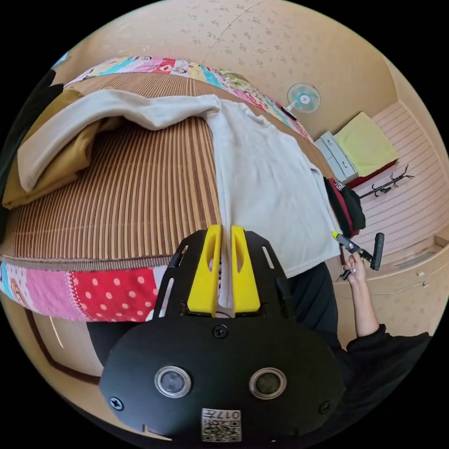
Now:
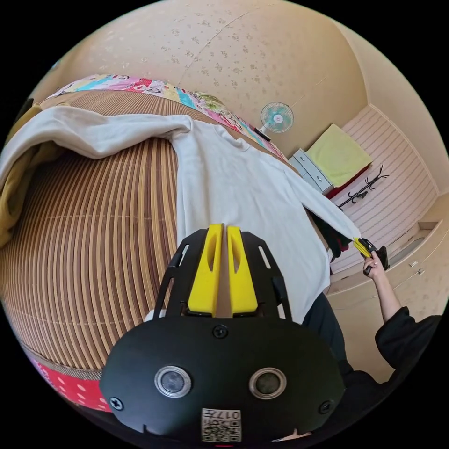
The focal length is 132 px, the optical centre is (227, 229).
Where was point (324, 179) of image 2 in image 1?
[350, 166]
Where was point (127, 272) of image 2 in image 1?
[181, 207]
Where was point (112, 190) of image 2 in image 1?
[167, 154]
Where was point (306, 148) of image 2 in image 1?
[334, 132]
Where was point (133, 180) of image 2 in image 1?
[181, 149]
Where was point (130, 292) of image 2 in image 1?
[182, 220]
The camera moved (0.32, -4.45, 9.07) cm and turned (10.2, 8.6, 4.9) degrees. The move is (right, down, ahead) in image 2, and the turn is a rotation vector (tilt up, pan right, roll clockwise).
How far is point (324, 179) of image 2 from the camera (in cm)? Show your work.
In image 1: (350, 166)
Lens distortion: too large to triangulate
Estimated depth ≈ 209.8 cm
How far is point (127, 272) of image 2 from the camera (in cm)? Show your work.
In image 1: (181, 207)
Lens distortion: too large to triangulate
Estimated depth ≈ 13.4 cm
